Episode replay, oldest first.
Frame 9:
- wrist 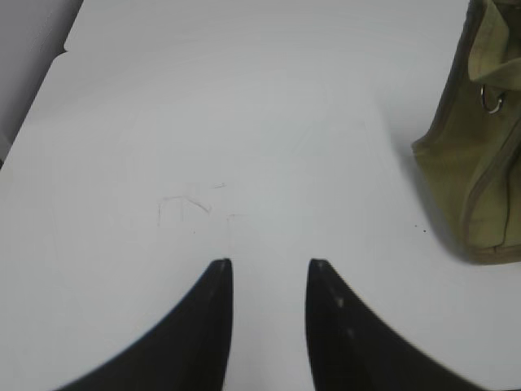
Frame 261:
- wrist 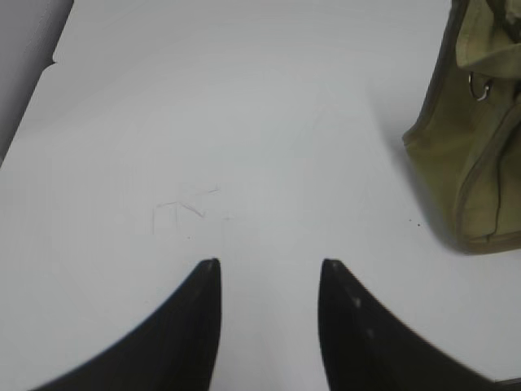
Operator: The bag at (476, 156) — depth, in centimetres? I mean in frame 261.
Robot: 30.1cm from the camera.
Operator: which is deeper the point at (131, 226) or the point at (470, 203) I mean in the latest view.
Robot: The more distant is the point at (131, 226).
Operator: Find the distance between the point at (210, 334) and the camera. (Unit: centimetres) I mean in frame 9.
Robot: About 8.1cm.
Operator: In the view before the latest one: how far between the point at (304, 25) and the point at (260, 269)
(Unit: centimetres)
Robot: Around 44.7cm, point to point.
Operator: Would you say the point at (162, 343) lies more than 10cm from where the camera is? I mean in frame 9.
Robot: No
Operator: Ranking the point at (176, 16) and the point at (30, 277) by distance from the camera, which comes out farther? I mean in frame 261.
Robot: Farther: the point at (176, 16)
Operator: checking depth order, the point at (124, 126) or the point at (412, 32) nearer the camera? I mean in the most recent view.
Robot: Going with the point at (124, 126).
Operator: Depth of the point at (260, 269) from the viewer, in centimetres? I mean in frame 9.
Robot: 35.2cm or so.
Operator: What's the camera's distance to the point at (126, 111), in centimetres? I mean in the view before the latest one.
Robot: 51.2cm.
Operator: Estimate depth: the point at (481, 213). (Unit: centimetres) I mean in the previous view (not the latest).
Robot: About 32.1cm from the camera.
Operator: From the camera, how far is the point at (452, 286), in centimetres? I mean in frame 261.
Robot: About 32.7cm from the camera.
